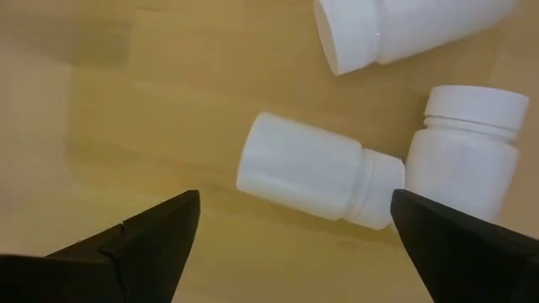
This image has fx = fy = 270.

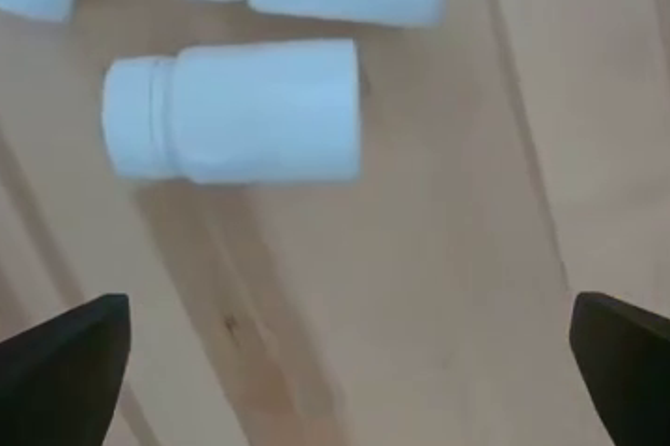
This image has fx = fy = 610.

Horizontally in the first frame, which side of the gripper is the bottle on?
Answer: right
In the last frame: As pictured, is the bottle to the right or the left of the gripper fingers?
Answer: left
